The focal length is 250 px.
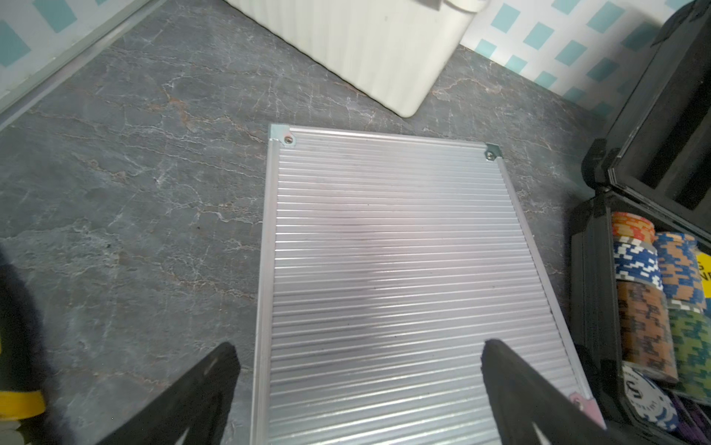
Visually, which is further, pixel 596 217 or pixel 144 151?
pixel 596 217

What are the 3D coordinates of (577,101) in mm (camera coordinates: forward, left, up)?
(450, -397, 195)

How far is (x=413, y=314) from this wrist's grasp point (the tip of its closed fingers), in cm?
10.6

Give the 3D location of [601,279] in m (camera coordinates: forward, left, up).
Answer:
(0.235, -0.231, -0.056)

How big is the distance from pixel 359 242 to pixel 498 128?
0.273 metres

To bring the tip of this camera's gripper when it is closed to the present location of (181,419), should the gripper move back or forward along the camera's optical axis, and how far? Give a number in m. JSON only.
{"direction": "back", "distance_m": 0.026}

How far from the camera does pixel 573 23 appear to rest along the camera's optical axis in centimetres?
36.9

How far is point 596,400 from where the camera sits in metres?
0.210

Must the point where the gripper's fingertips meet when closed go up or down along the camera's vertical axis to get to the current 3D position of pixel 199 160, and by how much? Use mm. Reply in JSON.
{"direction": "up", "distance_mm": 99}

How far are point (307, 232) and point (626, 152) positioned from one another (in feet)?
1.164

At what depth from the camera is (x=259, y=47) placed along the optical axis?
0.293m

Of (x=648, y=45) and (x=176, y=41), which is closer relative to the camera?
(x=176, y=41)

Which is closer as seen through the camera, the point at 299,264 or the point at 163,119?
the point at 299,264

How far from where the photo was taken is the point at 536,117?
375 millimetres

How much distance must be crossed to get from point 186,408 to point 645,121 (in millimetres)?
439

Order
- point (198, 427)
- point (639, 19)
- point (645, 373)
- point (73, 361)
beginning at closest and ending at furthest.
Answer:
point (198, 427) < point (73, 361) < point (645, 373) < point (639, 19)

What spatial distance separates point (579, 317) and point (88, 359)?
398 mm

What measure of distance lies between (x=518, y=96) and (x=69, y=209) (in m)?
0.536

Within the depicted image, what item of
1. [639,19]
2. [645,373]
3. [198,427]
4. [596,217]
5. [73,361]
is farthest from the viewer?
[639,19]

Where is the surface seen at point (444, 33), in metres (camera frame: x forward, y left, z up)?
(0.206, -0.071, 0.142)

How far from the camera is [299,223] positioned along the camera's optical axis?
0.719 ft

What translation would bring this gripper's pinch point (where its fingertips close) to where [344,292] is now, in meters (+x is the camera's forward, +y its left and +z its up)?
(0.103, 0.011, -0.006)

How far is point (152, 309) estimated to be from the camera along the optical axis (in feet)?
0.587

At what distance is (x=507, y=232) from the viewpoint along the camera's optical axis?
270 mm

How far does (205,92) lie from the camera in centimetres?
25.5

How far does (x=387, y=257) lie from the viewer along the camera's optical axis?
20.4 centimetres

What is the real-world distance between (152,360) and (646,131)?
50.4 cm
